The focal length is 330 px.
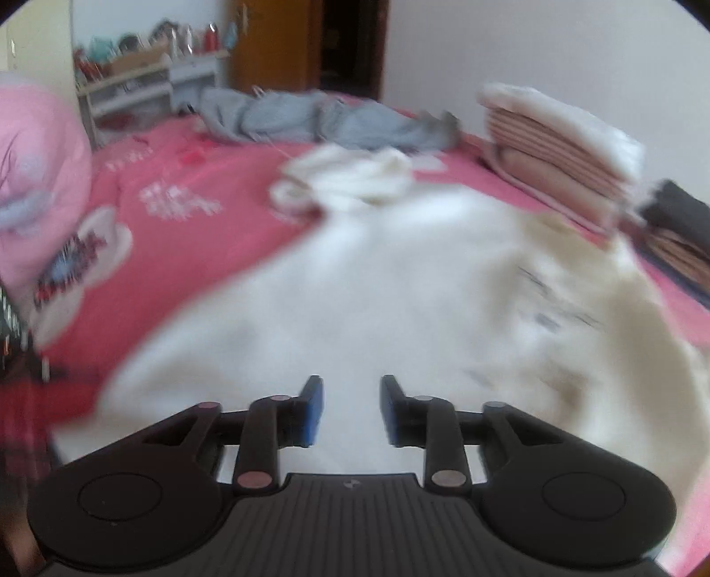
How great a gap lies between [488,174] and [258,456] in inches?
23.72

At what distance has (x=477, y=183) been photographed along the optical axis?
1.666 feet

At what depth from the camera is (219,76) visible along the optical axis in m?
1.482

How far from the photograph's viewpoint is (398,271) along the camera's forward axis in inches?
12.37

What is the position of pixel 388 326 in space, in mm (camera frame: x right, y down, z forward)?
(27, 31, 268)

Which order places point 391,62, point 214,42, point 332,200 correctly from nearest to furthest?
point 332,200, point 214,42, point 391,62

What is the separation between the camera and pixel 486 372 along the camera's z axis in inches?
9.33

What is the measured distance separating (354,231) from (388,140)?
332mm

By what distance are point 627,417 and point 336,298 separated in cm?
28.2

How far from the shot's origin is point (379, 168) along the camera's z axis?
1.281 ft

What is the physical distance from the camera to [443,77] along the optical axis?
4.649ft

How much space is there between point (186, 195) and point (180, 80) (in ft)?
4.833

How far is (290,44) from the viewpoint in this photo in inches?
68.39

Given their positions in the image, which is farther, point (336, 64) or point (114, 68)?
point (336, 64)

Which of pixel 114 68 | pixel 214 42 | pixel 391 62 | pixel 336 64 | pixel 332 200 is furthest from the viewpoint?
pixel 336 64

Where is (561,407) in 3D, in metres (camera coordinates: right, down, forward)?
(0.162, 0.091, 0.212)

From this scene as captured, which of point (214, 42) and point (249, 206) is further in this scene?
point (214, 42)

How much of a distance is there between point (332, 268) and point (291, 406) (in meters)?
0.224

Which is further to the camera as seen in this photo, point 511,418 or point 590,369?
point 590,369

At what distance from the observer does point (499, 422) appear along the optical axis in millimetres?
76

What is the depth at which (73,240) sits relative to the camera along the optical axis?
34.1 cm

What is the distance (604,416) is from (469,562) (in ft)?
0.845

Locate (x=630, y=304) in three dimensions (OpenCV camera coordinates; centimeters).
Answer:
(31.6, 1.3, 28.3)
